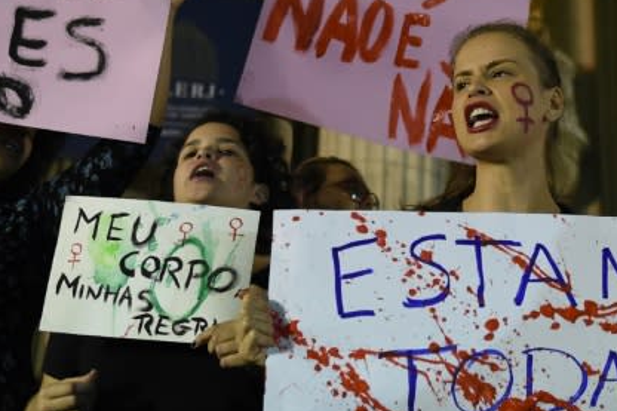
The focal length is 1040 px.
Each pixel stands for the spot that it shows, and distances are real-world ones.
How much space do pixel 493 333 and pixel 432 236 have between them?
0.23m

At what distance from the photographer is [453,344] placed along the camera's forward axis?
82.4 inches

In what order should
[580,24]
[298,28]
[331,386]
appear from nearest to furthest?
[331,386] < [298,28] < [580,24]

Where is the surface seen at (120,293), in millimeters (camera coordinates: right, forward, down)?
(-466, 2577, 217)

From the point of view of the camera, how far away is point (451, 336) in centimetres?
210

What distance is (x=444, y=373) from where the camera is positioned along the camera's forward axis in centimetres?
208

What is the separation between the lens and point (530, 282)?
2.13 metres

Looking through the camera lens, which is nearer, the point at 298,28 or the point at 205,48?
the point at 298,28

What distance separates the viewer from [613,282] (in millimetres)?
2133

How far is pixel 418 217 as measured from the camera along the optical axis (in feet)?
7.18

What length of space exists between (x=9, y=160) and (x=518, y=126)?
1383 mm

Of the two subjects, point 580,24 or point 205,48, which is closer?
point 205,48

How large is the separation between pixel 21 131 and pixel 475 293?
143 centimetres

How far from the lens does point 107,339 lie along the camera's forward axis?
263cm

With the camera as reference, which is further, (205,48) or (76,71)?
(205,48)

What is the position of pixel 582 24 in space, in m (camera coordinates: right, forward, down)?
(3.92, 15.08, -2.60)

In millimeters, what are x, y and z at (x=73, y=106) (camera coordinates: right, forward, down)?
(-636, 2785, -269)

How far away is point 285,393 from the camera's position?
2068mm

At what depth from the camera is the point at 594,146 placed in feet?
47.7

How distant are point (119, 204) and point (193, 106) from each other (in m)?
7.71

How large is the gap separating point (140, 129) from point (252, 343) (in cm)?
92

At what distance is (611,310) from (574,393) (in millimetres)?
185

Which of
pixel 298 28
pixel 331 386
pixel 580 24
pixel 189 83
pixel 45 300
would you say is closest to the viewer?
pixel 331 386
